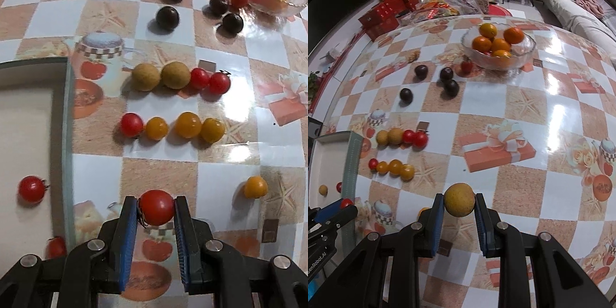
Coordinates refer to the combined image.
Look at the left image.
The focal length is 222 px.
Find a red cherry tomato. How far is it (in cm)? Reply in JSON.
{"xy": [156, 207], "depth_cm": 11.3}
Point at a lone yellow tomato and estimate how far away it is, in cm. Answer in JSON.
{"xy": [255, 187], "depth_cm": 18.1}
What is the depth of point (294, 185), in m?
0.206
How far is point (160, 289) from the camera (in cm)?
17.0
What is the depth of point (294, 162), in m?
0.211
